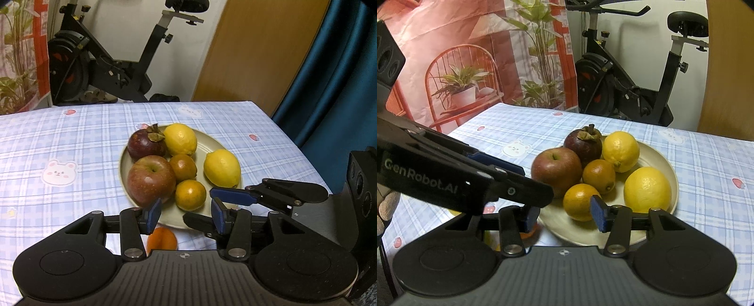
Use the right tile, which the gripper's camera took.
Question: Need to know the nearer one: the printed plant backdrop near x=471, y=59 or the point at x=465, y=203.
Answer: the point at x=465, y=203

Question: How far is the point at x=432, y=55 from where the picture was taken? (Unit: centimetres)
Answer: approx. 55.7 cm

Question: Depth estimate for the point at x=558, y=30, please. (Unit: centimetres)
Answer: approx. 85.1 cm

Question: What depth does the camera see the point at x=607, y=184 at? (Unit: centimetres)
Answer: approx. 19.2 cm

